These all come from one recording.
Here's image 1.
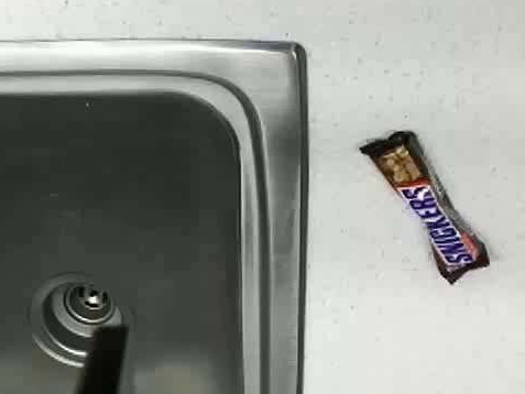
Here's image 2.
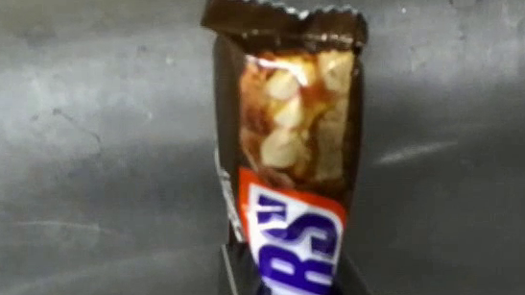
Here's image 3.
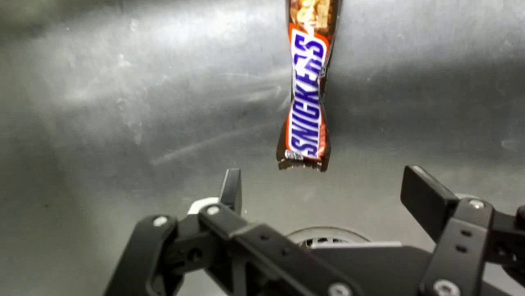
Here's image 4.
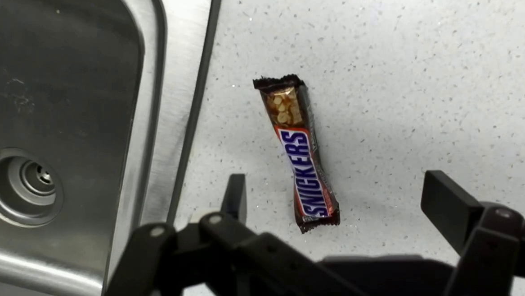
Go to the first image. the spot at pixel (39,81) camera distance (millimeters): 570
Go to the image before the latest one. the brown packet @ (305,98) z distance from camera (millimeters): 187
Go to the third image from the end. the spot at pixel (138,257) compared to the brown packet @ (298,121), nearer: brown packet @ (298,121)
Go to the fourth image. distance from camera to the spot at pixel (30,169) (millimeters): 305
